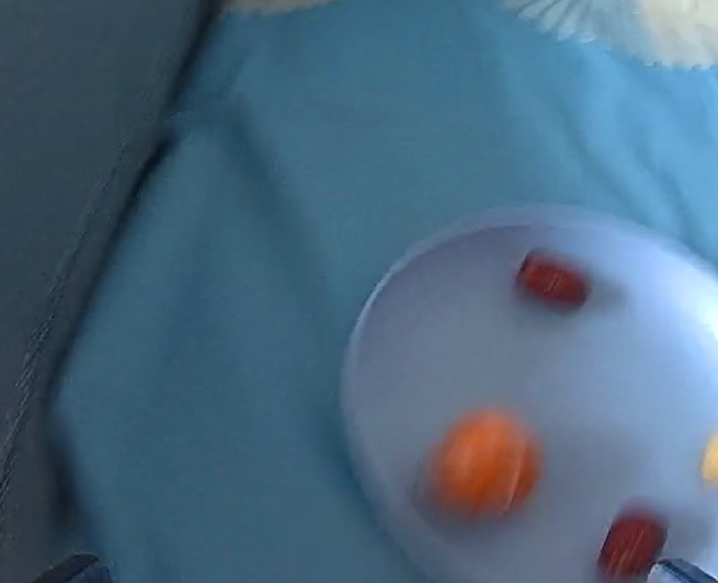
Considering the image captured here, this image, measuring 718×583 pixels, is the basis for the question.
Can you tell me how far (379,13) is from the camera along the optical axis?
531 millimetres

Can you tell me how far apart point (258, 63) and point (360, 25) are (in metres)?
0.081

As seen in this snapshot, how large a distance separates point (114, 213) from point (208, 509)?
6.11 inches

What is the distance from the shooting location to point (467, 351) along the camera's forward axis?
1.124 ft

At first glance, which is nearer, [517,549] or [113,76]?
[517,549]

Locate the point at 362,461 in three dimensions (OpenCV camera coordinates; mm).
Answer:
(1, 61, 287)

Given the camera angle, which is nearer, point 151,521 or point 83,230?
point 151,521

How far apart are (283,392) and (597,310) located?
0.149 m

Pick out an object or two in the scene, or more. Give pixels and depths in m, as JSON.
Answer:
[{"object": "blue cloth", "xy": [299, 295], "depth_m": 0.363}, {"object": "dark red date", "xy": [630, 547], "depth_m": 0.279}, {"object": "orange fruit", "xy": [482, 465], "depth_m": 0.283}]

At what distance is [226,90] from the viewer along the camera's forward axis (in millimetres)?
462

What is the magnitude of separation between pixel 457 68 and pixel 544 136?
0.251ft

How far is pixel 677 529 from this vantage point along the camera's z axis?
11.64 inches

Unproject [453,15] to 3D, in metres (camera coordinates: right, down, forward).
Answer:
(0.063, -0.190, 0.536)

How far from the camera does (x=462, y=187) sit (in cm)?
42.1

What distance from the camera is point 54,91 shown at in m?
0.310

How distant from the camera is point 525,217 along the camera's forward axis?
374 millimetres

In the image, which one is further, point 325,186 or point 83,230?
point 325,186

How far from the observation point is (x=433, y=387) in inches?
12.85
